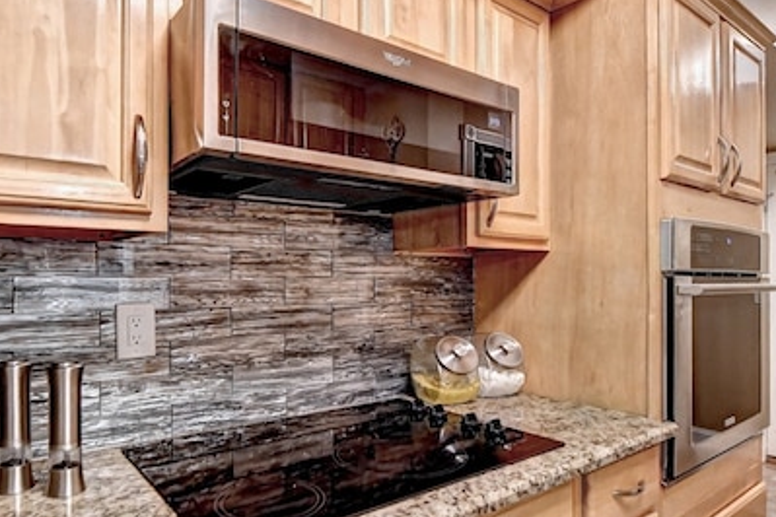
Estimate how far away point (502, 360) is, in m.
1.769
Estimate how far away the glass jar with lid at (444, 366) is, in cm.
165.6
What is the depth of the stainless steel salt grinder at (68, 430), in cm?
99.4
